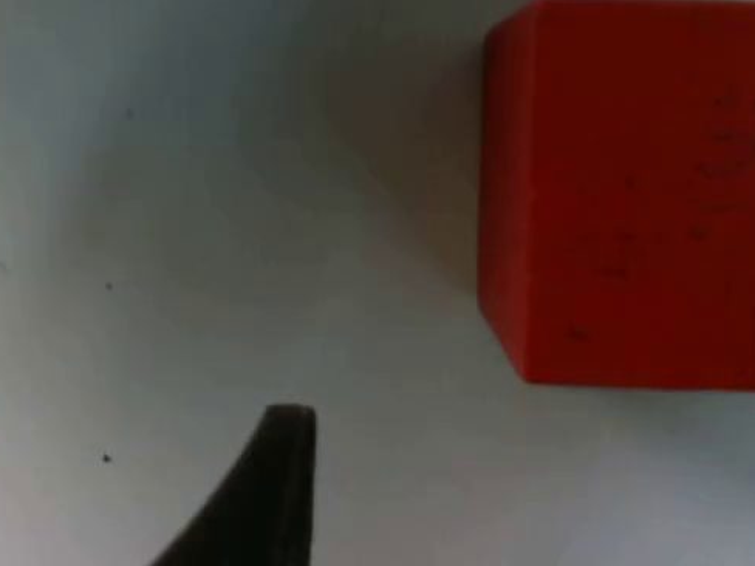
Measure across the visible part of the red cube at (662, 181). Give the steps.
True size ≈ 4.7 cm
Opposite edges: (662, 0), (662, 388)
Size in pixels = 388 - 0 = 388 px
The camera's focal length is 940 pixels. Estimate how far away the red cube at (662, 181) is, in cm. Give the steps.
Depth = focal length * true size / size in pixels = 940 * 4.7 / 388 = 11.4 cm
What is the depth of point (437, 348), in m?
0.167
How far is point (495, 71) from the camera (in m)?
0.147
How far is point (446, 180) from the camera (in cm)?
16.5
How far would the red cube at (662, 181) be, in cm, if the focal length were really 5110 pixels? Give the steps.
Depth = focal length * true size / size in pixels = 5110 * 4.7 / 388 = 61.9 cm
